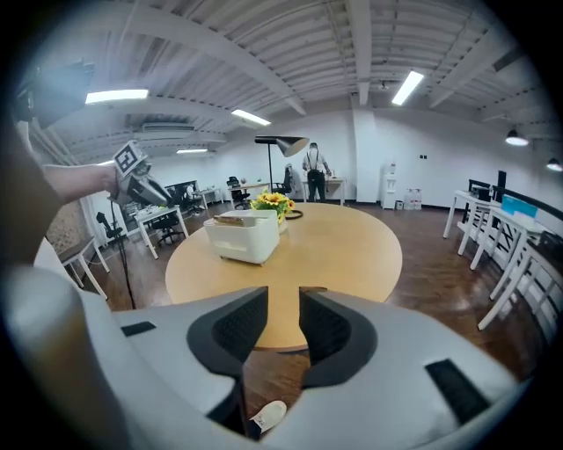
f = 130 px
The estimated depth of the box @ (243, 235) from the camera is 1 foot.
The picture puts point (370, 198) at a depth of 10 feet.
distance from point (398, 246) to point (223, 169) is roughly 19 feet
The depth of point (210, 169) is 18 feet.
Comparing how far point (223, 169) and point (310, 119) are from the camera, the farther is point (223, 169).
